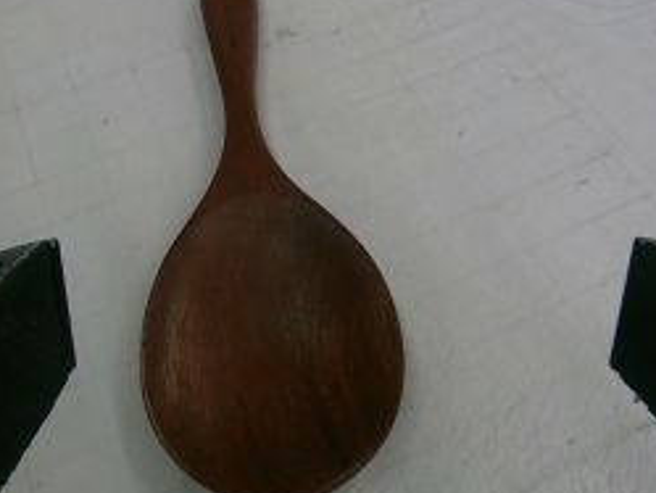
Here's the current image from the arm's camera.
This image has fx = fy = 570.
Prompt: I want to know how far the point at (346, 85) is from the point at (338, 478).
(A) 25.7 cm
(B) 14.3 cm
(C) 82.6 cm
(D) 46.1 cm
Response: B

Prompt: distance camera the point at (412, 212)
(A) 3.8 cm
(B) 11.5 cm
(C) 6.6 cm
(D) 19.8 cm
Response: D

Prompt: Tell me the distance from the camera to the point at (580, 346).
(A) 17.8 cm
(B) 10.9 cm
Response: A

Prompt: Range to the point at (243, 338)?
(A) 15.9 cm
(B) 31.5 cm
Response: A

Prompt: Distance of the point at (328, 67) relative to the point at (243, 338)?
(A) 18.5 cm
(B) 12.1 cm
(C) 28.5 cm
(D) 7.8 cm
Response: B

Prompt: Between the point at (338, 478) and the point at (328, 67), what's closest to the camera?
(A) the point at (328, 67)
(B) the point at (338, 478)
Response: B

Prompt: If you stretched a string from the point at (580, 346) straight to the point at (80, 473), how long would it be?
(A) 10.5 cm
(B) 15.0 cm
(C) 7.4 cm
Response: B

